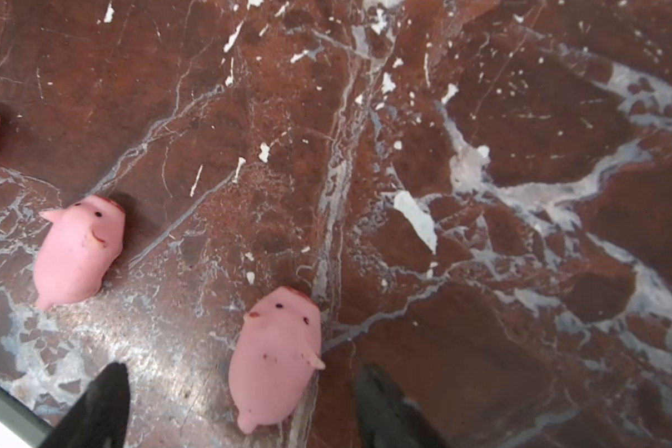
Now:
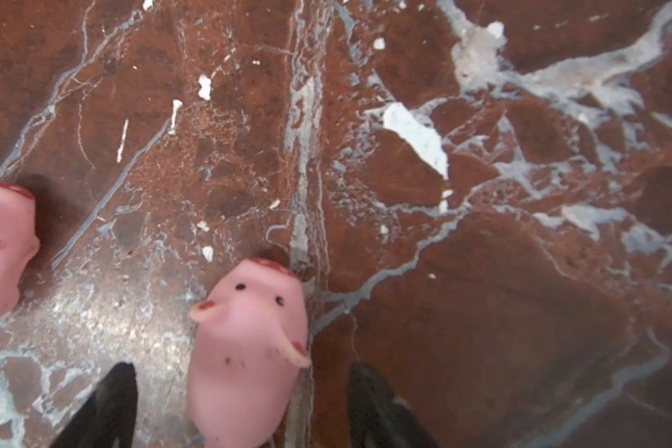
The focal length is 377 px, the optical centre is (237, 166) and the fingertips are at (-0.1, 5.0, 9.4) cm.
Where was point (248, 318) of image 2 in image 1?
[283, 328]
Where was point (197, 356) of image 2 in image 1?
[240, 350]
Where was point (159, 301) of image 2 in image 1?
[209, 307]
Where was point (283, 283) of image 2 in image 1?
[309, 309]
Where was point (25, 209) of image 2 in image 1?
[121, 220]
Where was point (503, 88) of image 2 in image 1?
[483, 195]
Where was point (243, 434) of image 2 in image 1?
[270, 411]
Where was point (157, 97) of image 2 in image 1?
[227, 153]
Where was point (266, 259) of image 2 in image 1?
[296, 289]
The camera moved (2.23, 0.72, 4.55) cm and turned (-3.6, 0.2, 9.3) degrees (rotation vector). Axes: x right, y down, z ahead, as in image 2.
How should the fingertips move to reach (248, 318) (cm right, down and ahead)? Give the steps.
Same point in image 1: (283, 328)
Lens distortion: small
With the camera's turn undone = (283, 328) rotated by (3.6, -0.2, -9.3) degrees = (304, 292)
Parallax in x = 304 - 248 = 56 px
Pixels from centre = 304 - 237 = 67 px
Depth = (focal length × move right - pixels from centre × move ahead) / parallax = (377 × 2.23 - 67 × 4.55) / 56 = (840.71 - 304.85) / 56 = 535.86 / 56 = 9.6 cm
Right of the camera ≈ 0.3 cm
Down from the camera ≈ 3.6 cm
Offset = (right, down, depth) - fingertips = (0.3, 3.6, 9.6) - (-0.1, 5.0, 9.4) = (0.4, -1.4, 0.2) cm
Between the fingers? maybe
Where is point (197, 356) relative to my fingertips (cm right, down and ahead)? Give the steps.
Same point in image 1: (240, 350)
Lens distortion: small
With the camera's turn undone = (240, 350) rotated by (3.6, -0.2, -9.3) degrees = (266, 319)
Parallax in x = 266 - 197 = 69 px
Pixels from centre = 266 - 237 = 29 px
Depth = (focal length × move right - pixels from centre × move ahead) / parallax = (377 × 2.23 - 29 × 4.55) / 69 = (840.71 - 131.95) / 69 = 708.76 / 69 = 10.3 cm
Right of the camera ≈ -1.1 cm
Down from the camera ≈ 4.9 cm
Offset = (right, down, depth) - fingertips = (-1.1, 4.9, 10.3) - (-0.1, 5.0, 9.4) = (-1.0, -0.1, 0.9) cm
Between the fingers? maybe
